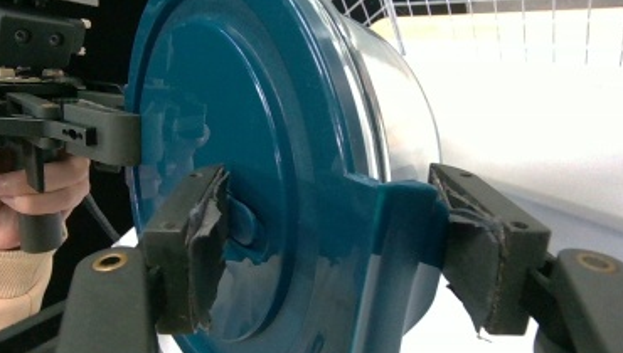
Measured from the camera, the closer of the point at (224, 326) and the point at (152, 231) is the point at (152, 231).
With the point at (615, 320) set to zero depth, the point at (327, 128) sits at 2.5 cm.
The camera sees the point at (34, 241) at a depth of 23.9 cm.
The range from the camera to the point at (297, 56) is 8.5 cm.
By my estimate, the point at (282, 202) is 9.3 cm from the camera.
